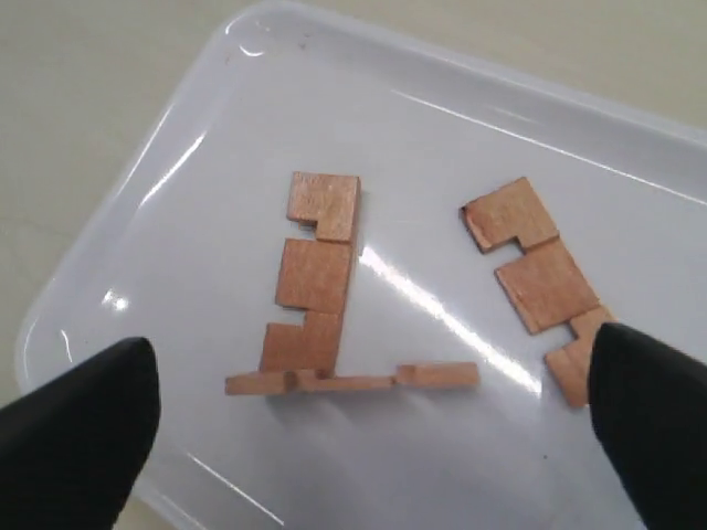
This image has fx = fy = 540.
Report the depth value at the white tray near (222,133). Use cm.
About 23.6 cm.
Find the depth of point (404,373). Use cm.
Around 18.6 cm.
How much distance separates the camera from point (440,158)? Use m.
Roughly 0.210 m.
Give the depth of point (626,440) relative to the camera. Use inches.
Point (626,440) sits about 4.2 in away.
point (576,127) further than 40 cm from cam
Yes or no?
no
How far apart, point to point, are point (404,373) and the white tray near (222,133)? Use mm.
Around 128 mm, point to point.
